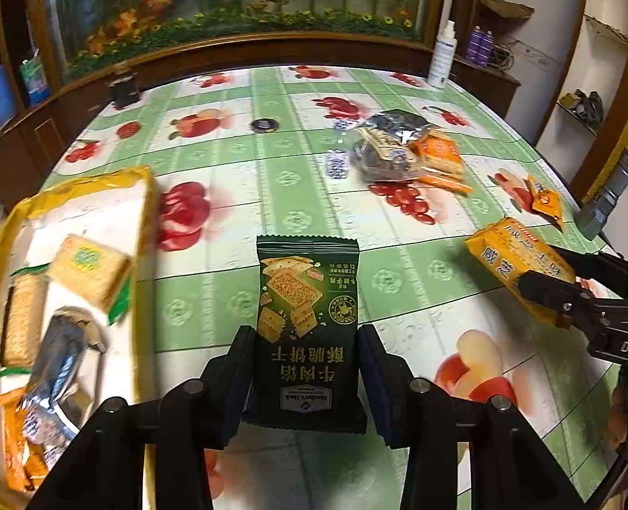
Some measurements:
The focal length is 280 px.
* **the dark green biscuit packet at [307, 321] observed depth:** 12.1 centimeters
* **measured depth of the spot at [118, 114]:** 38.2 centimeters
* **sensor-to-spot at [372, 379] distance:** 9.2 centimeters
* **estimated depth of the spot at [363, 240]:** 22.5 centimeters
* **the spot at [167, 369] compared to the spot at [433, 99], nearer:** the spot at [167, 369]
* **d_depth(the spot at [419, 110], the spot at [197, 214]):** 17.3 centimeters
